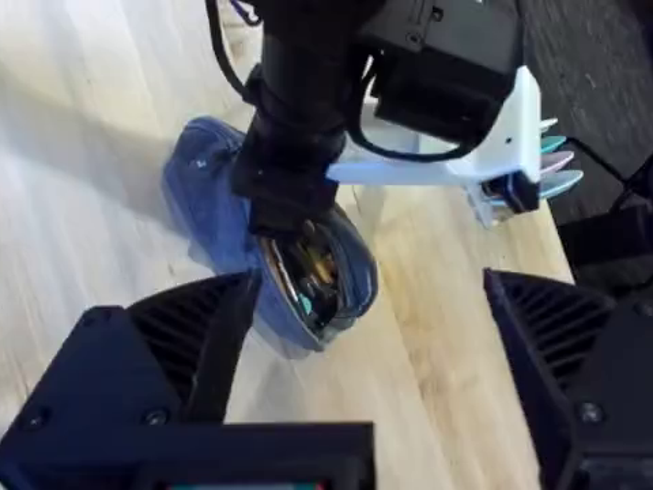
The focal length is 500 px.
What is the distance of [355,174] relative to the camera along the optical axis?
0.32m

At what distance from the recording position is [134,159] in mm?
464

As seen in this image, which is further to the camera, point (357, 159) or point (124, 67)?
point (124, 67)

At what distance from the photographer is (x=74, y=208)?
43.7 centimetres

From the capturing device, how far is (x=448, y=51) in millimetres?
220

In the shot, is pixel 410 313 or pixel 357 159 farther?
pixel 410 313

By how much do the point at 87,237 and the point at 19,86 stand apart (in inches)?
5.41

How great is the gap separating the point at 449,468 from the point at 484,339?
155 millimetres

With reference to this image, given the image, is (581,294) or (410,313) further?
(410,313)

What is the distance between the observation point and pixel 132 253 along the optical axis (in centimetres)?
44.9

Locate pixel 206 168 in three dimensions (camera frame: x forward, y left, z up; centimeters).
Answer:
(42.5, 10.0, 6.4)

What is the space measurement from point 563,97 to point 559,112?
0.10 m

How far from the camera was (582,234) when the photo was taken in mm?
1537

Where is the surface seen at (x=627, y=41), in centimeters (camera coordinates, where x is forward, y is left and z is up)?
(255.1, -163.0, 110.4)

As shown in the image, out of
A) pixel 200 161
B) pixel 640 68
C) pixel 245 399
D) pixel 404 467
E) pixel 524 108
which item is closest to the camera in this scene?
pixel 524 108

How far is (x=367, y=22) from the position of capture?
0.21 meters

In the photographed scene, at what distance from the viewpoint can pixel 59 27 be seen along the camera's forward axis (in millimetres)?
457

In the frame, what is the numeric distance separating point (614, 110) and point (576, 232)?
120.1cm

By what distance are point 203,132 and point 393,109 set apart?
0.21 m

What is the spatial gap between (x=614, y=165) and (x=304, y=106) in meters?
2.47

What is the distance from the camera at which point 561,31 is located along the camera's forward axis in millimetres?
2290

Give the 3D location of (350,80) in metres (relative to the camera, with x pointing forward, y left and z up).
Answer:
(0.260, -0.013, 0.086)

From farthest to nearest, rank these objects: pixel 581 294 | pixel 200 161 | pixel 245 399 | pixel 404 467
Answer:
pixel 404 467 > pixel 245 399 > pixel 200 161 > pixel 581 294
